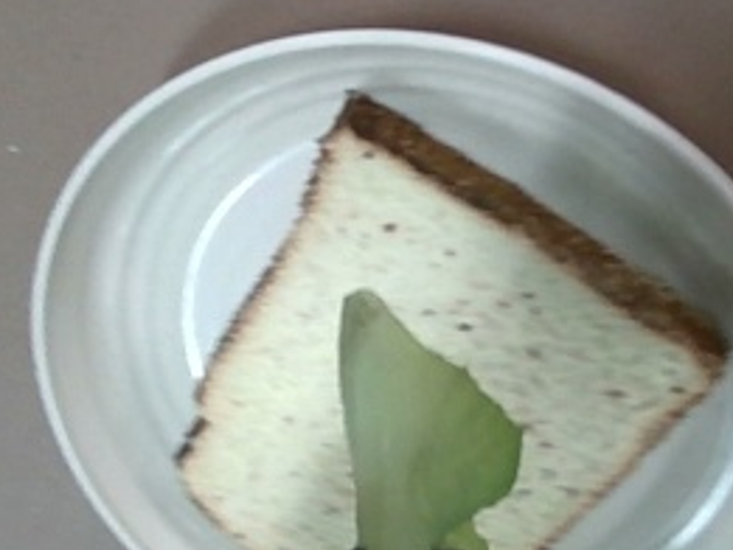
**For this image, determine the depth of the leaf at (414, 450).**
17 centimeters

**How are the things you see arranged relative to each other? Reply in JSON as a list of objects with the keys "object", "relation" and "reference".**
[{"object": "green leaf", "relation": "on", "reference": "bread slice"}, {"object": "bread slice", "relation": "in", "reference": "round dish"}, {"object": "round dish", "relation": "on", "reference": "brownish-grey surface"}]

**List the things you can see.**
Bread slice, green leaf, round dish, brownish-grey surface

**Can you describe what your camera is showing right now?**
A slice of bread with a brown crust sits in a round, pale dish with a piece of green leaf on top of it, on a dull brownish-grey surface.

**At what distance from the camera does the spot at (268, 113) appear?**
25 centimeters

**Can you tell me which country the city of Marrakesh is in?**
Marrakesh is in Morocco.

**How far are the spot at (543, 96) and the spot at (447, 422) from each other?**
9 centimeters

**The spot at (577, 498): less than 14 centimeters from camera? Answer yes or no.**
no

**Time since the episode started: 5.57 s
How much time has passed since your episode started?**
5.57 s

